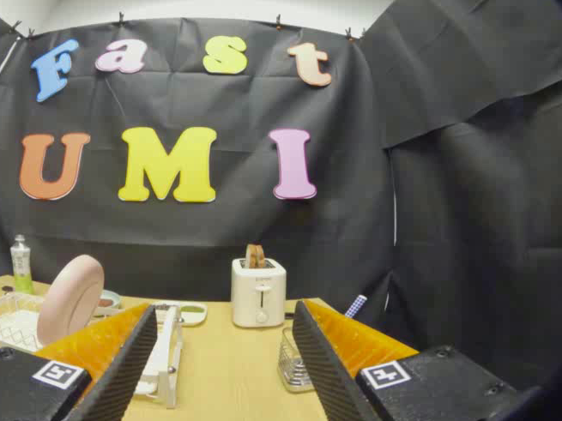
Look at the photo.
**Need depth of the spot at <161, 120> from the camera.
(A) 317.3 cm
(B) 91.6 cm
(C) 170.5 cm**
B

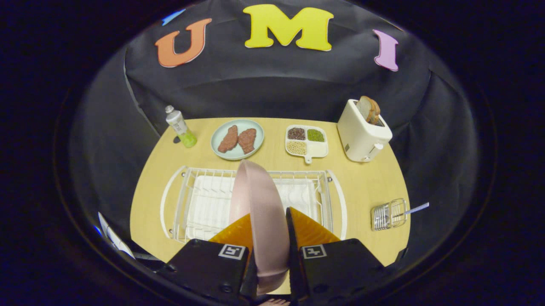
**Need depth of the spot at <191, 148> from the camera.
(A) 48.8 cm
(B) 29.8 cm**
A

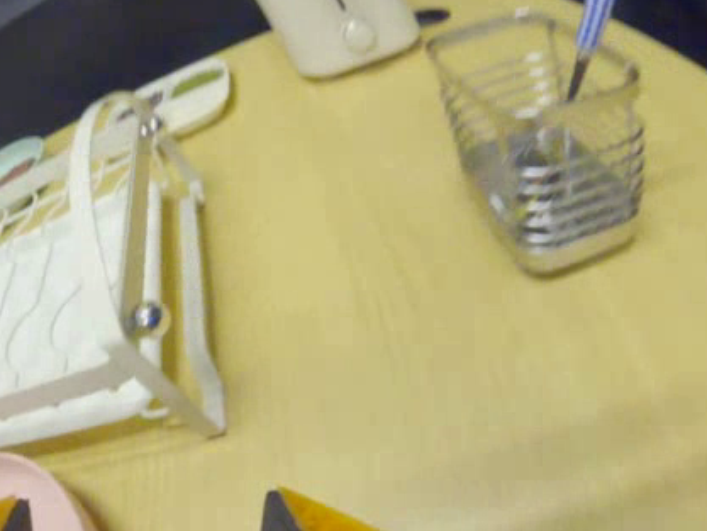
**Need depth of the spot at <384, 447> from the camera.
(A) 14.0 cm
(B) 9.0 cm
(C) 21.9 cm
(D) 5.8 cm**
C

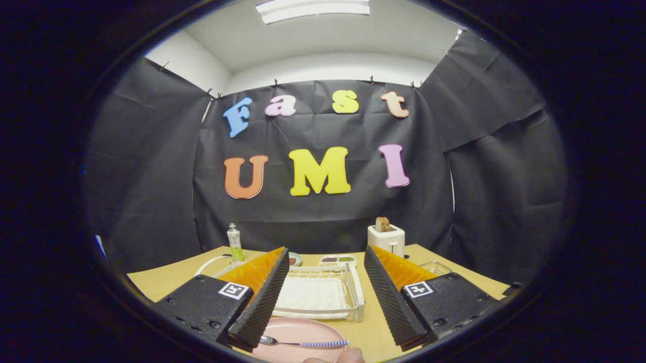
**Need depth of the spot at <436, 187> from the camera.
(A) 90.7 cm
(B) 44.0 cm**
A

